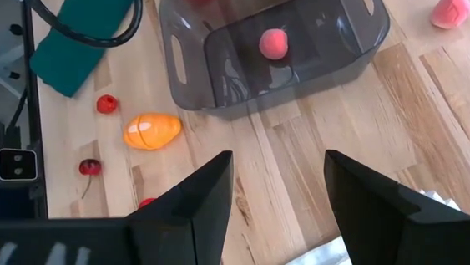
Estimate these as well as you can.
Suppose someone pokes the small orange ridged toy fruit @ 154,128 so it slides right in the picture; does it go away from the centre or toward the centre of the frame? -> toward the centre
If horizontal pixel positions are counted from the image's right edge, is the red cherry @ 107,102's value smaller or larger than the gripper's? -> larger
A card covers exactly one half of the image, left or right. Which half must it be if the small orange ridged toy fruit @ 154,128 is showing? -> right
